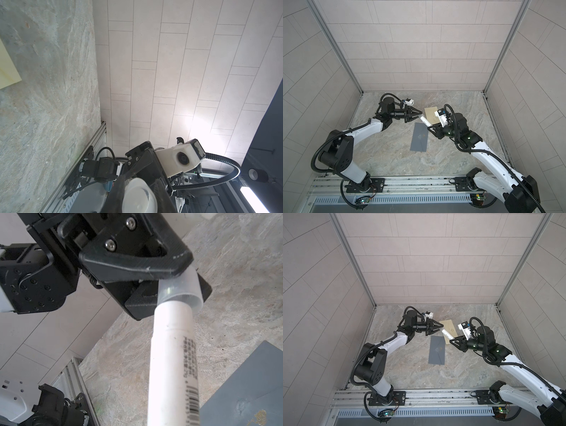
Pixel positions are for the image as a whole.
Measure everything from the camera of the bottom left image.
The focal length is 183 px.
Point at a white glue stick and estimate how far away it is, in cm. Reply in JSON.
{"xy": [173, 374], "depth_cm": 8.2}
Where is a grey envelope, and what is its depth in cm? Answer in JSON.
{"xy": [256, 405], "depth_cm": 29.3}
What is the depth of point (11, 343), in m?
0.610
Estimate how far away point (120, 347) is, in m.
0.588
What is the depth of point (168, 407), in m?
0.077
